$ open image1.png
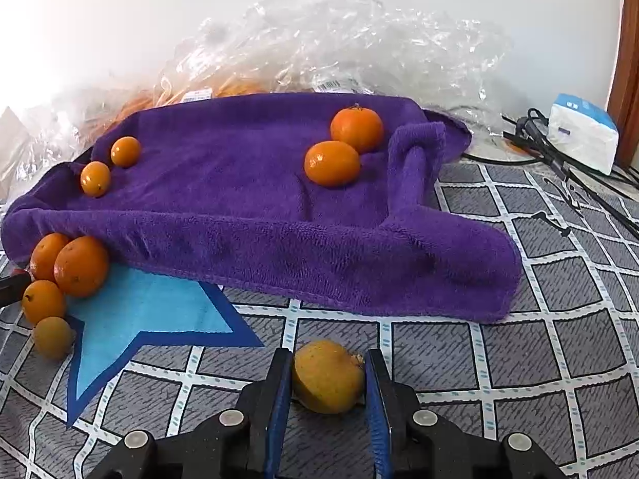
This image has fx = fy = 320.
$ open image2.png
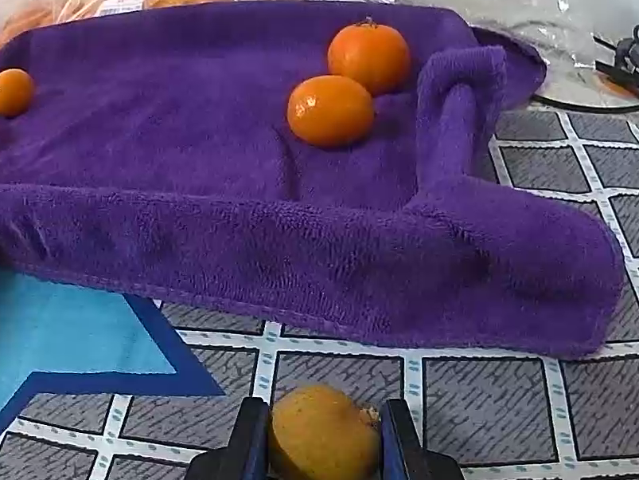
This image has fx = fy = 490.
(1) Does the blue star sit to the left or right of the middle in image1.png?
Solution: left
